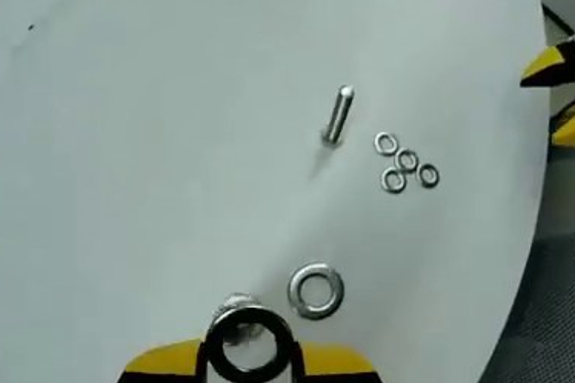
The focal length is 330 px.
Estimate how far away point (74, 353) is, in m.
0.20
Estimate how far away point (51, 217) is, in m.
0.23
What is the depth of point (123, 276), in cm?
21.7
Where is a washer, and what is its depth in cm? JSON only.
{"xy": [314, 269], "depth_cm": 20.6}
